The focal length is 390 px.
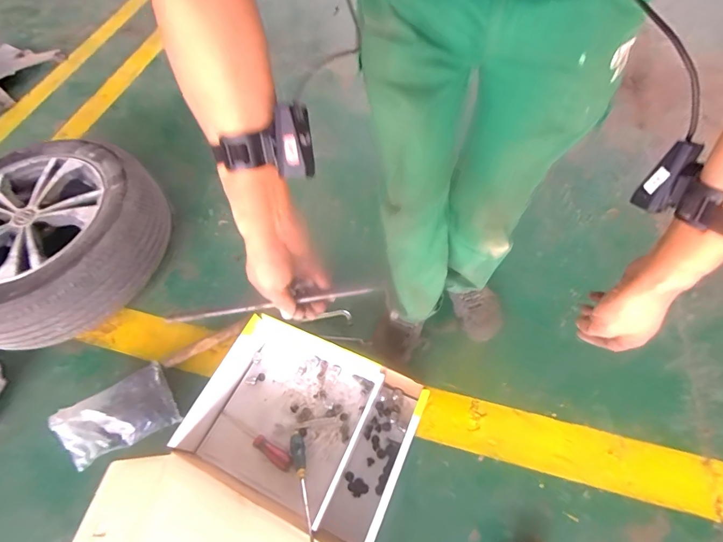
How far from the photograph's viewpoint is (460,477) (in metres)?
0.823

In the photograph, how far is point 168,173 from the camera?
1334 mm

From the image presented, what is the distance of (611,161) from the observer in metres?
1.214

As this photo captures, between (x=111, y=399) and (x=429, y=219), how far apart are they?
82.8cm

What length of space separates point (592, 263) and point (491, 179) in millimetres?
638

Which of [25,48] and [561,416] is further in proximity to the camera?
[25,48]

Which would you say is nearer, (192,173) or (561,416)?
(561,416)

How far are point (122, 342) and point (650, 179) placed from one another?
1197mm

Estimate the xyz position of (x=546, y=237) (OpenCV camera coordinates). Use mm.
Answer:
(538, -98, 1120)

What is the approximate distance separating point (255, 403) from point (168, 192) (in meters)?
0.798

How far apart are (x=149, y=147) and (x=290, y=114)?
1.324 metres

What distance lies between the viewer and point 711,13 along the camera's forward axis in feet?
5.462

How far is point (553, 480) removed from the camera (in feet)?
2.629

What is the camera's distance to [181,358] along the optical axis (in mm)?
984

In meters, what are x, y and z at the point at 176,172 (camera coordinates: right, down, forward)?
(-0.637, -0.341, 1.331)

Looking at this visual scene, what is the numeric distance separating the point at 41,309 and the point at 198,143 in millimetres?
739

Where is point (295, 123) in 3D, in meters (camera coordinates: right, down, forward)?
(-0.064, -0.141, 0.369)

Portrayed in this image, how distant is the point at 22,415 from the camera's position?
0.952m

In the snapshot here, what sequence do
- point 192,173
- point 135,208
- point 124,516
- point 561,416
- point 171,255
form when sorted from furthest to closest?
point 192,173
point 171,255
point 135,208
point 561,416
point 124,516

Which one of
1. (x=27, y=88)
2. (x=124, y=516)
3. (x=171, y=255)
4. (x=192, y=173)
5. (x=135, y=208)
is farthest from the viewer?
(x=27, y=88)

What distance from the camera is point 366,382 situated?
3.023 ft

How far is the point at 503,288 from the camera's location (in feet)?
3.421

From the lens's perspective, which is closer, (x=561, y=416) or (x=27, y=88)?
(x=561, y=416)
